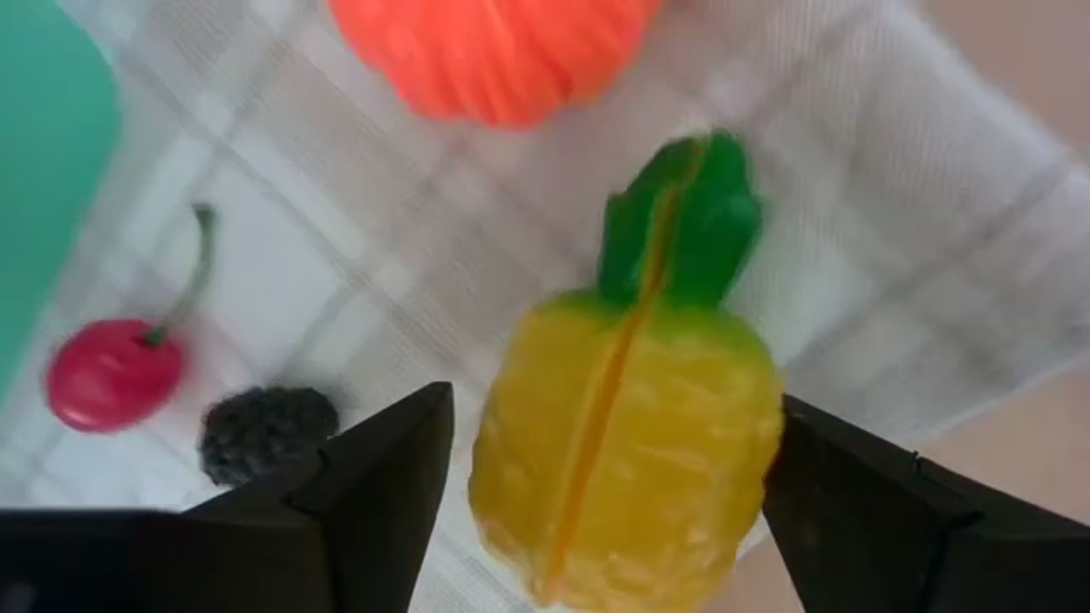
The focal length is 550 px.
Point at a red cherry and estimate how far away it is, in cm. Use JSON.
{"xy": [114, 375], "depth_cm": 11.5}
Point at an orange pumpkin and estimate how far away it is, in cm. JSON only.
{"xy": [486, 60], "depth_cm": 7.4}
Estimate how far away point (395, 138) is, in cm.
10.9
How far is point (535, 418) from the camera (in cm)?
8.2
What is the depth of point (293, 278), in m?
0.120
